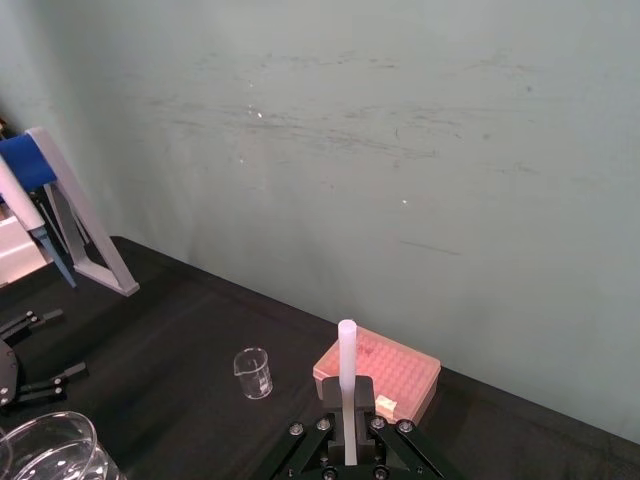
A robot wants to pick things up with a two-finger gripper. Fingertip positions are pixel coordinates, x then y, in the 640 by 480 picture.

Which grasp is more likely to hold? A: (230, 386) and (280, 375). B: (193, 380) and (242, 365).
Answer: A

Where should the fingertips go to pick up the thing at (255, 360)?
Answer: [[229, 385], [278, 368]]

